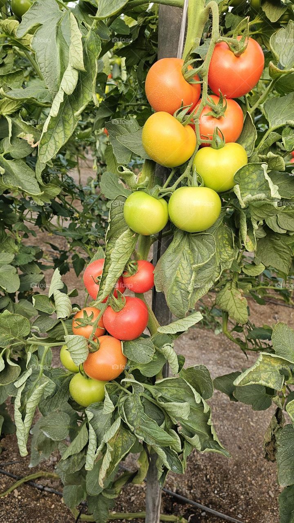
**Question:** What distance separates the tomato at <235, 69> from the camera in mm?
**Answer:** 682 millimeters

**Question:** Taking depth into account, what's the distance between the green tomato at <219, 165> and the tomato at <235, 69> in mm?
**Answer:** 126 millimeters

**Question:** Report the depth value at the green tomato at <219, 165>. In mm, please.
**Answer:** 665 millimeters

**Question:** What distance separates the green leaf at <115, 247> from the camera in mm?
**Answer:** 683 millimeters

**Question:** How far into the scene is the tomato cluster at <183, 135>, counting from the camera in mm?
**Answer:** 664 millimeters

